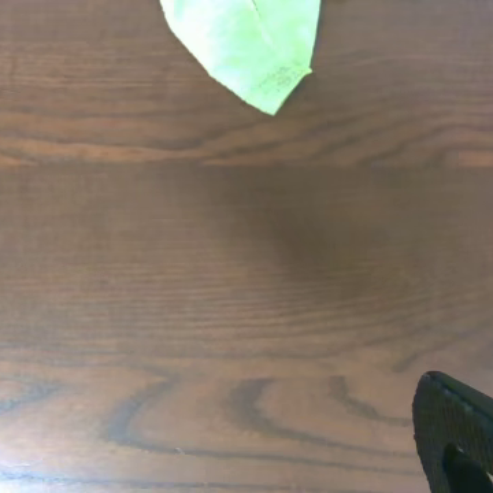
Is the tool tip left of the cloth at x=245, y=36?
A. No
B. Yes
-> B. Yes
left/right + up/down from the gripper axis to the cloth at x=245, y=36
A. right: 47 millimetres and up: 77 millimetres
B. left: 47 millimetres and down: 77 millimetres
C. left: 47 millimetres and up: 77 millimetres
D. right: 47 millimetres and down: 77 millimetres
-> A. right: 47 millimetres and up: 77 millimetres
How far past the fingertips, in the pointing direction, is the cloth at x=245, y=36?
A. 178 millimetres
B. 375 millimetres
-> B. 375 millimetres
